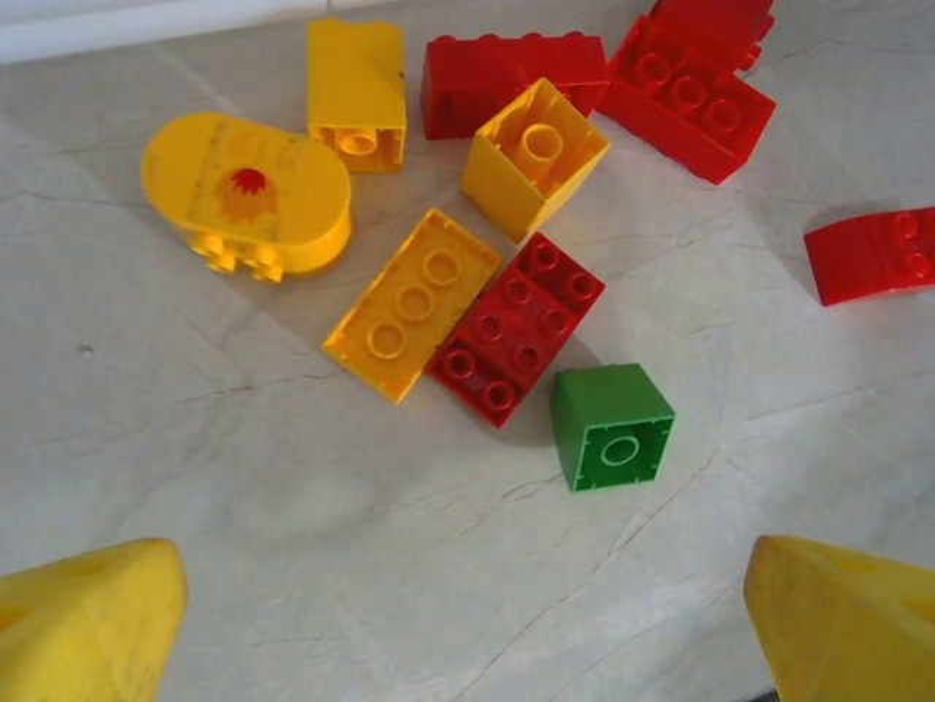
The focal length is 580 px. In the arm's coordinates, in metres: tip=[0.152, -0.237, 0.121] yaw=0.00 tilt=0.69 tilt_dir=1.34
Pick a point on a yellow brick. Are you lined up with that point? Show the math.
Yellow brick: at (403, 315)
Going straight down, the gripper lands at: (404, 523)
Error right in the image ~ -0.002 m
Error up in the image ~ 0.069 m
Image right, in the arm's axes = (cos(yaw), sin(yaw)) = (cos(0.00), sin(0.00)) = (1.000, 0.000)
Image up, in the arm's axes = (-sin(yaw), cos(yaw)) = (0.000, 1.000)
Move = error right * image right + error up * image up = -0.002 * (1.000, 0.000) + 0.069 * (0.000, 1.000) = (-0.002, 0.069) m
Target = tip + move = (0.152, -0.237) + (-0.002, 0.069) = (0.150, -0.168) m
Distance to move = sqrt((-0.002)**2 + 0.069**2) = 0.069 m
Lined up (within 0.02 m)? 0.069 >= 0.02, so no
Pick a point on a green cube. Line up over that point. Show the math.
Green cube: at (611, 417)
Going straight down, the gripper lands at: (404, 523)
Error right in the image ~ 0.062 m
Error up in the image ~ 0.033 m
Image right, in the arm's axes = (cos(yaw), sin(yaw)) = (cos(0.00), sin(0.00)) = (1.000, 0.000)
Image up, in the arm's axes = (-sin(yaw), cos(yaw)) = (0.000, 1.000)
Move = error right * image right + error up * image up = 0.062 * (1.000, 0.000) + 0.033 * (0.000, 1.000) = (0.062, 0.033) m
Target = tip + move = (0.152, -0.237) + (0.062, 0.033) = (0.214, -0.204) m
Distance to move = sqrt(0.062**2 + 0.033**2) = 0.070 m
Already lined up (within 0.02 m)? 0.070 >= 0.02, so no
